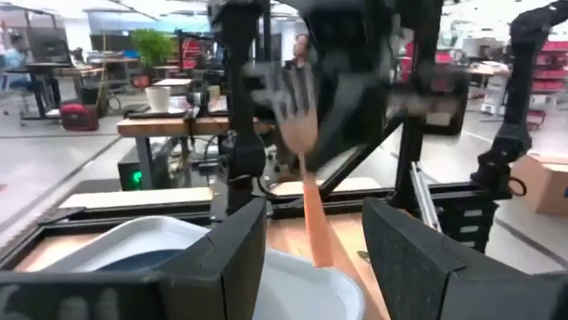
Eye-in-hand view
Q1. From where the camera sits, does pixel (87, 13) lie nearer than pixel (308, 103)?
A: No
B: Yes
A1. A: No

Q2. Tell me the distance from the viewpoint to pixel (77, 69).
A: 4843mm
B: 2481mm
C: 1271mm
A2. A: 4843mm

Q3. More than 1000mm between the camera and pixel (257, 19)?
A: Yes
B: No
A3. B: No

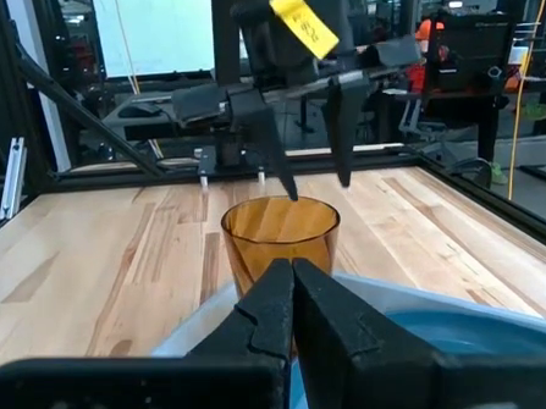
Q4. From where the camera sits, does pixel (148, 302) lie nearer than pixel (265, 217)?
A: No
B: Yes
A4. A: No

Q5. Tell me the distance from the viewpoint to pixel (111, 120).
A: 607mm
B: 1076mm
C: 342mm
A5. B: 1076mm

Q6. More than 1000mm between the camera and pixel (459, 34)?
A: No
B: Yes
A6. B: Yes

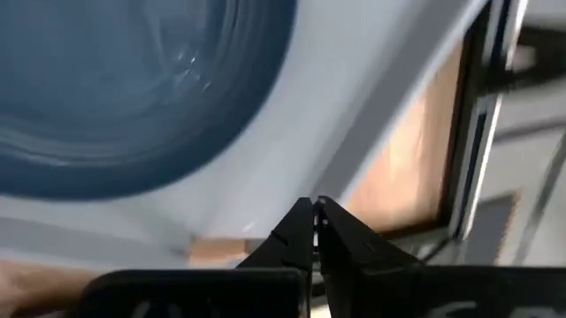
Q7. From where the camera sits, does pixel (508, 107) lie nearer than pixel (539, 39)?
A: No
B: Yes
A7. A: No

Q8. Tell me the distance from the viewpoint to pixel (66, 224).
A: 378mm
B: 126mm
C: 218mm
A8. C: 218mm

Q9. More than 450mm between the camera and pixel (199, 193)?
A: No
B: Yes
A9. A: No

